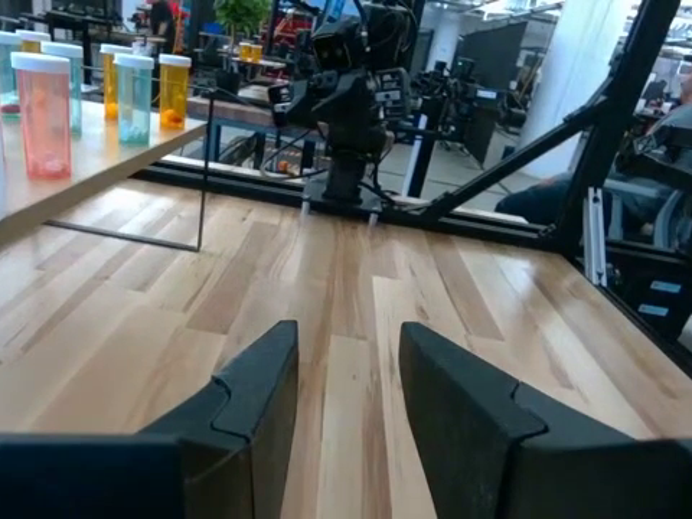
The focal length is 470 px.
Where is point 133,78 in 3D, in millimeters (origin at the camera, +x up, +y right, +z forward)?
(131, -154, 328)

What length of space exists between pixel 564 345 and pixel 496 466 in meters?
0.473

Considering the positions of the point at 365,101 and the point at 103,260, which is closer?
the point at 103,260

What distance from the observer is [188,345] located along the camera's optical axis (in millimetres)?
368

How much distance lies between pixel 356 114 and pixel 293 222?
176mm

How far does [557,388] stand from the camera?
0.416 meters

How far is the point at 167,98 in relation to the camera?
1.314 ft

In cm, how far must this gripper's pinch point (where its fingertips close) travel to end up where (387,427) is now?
24.3

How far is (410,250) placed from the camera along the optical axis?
0.654 metres

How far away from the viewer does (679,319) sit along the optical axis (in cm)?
79.3

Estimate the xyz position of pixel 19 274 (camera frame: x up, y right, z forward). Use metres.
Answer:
(-0.014, -0.302, 0.408)

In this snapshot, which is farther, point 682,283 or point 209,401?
point 682,283

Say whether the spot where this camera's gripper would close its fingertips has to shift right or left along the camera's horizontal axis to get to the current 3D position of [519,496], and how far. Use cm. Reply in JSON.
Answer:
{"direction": "right", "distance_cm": 2.0}

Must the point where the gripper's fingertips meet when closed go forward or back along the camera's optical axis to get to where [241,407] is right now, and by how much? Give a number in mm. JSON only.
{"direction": "back", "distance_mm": 45}

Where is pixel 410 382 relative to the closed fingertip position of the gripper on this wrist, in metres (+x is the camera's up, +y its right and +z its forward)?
(-0.006, 0.011, -0.012)

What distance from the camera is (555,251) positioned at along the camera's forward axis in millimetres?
759

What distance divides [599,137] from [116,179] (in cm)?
65.2

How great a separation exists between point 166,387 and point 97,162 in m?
0.158

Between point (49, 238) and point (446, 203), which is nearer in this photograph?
point (49, 238)

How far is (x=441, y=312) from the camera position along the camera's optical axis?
505 millimetres

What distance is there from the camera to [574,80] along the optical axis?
436.4 centimetres

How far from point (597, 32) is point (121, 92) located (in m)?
4.869

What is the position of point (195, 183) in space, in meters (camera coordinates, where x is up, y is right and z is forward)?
(0.120, -0.240, 0.729)

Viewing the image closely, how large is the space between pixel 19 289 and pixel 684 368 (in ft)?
2.119

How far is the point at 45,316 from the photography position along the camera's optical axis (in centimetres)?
36.2

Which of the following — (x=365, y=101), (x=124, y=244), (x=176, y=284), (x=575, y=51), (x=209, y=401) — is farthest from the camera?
(x=575, y=51)

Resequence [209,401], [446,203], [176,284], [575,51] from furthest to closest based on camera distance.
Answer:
1. [575,51]
2. [446,203]
3. [176,284]
4. [209,401]
